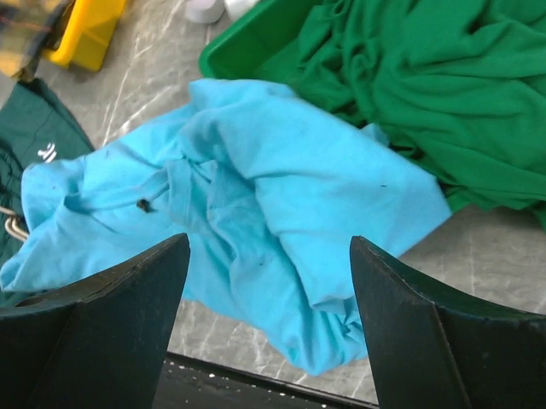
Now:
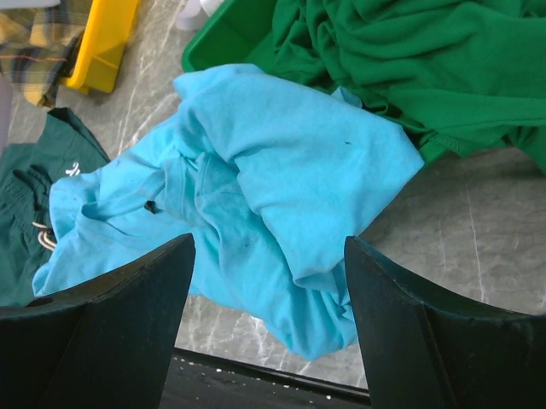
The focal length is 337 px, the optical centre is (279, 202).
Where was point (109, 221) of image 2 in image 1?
[94, 216]
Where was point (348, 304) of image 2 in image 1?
[352, 323]
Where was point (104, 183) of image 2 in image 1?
[89, 174]
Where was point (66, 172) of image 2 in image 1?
[39, 153]
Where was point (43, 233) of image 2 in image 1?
[11, 220]
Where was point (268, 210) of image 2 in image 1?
[291, 235]
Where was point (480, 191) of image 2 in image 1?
[481, 233]
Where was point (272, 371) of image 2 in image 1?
[267, 379]
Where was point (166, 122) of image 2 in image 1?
[166, 117]
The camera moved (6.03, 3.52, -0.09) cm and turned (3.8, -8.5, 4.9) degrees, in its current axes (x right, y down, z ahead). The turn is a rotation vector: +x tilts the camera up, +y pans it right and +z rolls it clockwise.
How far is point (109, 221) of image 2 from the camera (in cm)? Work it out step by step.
In image 1: (94, 216)
Lens distortion: small
With the camera's turn undone = (94, 216) rotated by (-3.8, 8.5, -4.9) degrees = (156, 250)
Disparity in x = 156 − 109 = 47 px
Pixels from centre = 156 − 279 = -123 px
Depth = (focal length × move right − pixels from centre × move ahead) / disparity = (337 × 6.03 − (-123) × (-0.09)) / 47 = (2032.11 − 11.07) / 47 = 2021.04 / 47 = 43.0 cm
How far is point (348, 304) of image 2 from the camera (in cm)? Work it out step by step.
In image 1: (352, 323)
Lens distortion: small
With the camera's turn undone = (352, 323) rotated by (-3.8, 8.5, -4.9) degrees = (421, 346)
Disparity in x = 421 − 348 = 73 px
Pixels from centre = 421 − 279 = 142 px
Depth = (focal length × move right − pixels from centre × move ahead) / disparity = (337 × 6.03 − 142 × (-0.09)) / 73 = (2032.11 − (-12.78)) / 73 = 2044.89 / 73 = 28.0 cm
